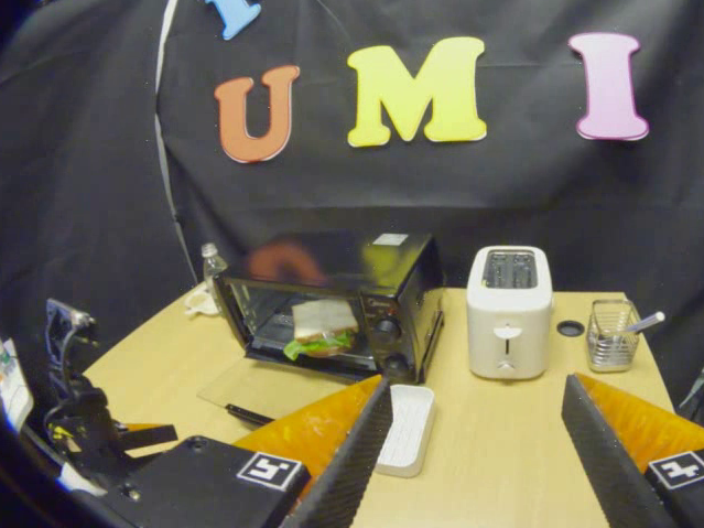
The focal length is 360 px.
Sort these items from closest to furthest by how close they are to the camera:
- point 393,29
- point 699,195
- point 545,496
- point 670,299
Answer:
point 545,496 → point 699,195 → point 670,299 → point 393,29

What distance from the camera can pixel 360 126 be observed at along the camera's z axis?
0.858 m

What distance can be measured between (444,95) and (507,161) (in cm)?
23.9

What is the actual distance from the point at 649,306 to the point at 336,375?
0.758 metres

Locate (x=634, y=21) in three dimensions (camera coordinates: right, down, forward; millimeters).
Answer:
(554, -621, 401)

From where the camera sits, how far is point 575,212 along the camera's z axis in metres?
0.663

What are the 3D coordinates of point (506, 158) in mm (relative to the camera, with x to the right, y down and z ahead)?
(336, -273, 705)

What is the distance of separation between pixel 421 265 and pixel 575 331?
0.312 meters

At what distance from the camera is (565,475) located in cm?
29.3

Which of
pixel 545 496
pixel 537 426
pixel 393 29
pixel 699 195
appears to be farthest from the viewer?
pixel 393 29

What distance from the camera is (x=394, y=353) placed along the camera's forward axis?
0.489 meters

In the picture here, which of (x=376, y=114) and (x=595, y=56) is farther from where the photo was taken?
(x=376, y=114)

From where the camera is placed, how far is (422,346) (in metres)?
0.518

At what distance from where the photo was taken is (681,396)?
0.659 meters

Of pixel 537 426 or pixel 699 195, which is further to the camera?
pixel 699 195

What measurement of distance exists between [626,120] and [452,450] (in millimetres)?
778

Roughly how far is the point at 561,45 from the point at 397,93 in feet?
1.380

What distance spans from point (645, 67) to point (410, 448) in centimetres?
91.7

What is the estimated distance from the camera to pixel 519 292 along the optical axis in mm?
440

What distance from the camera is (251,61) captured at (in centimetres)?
91.3

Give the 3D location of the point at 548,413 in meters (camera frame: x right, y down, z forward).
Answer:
(0.252, 0.246, 0.395)

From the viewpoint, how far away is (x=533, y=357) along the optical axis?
448 mm
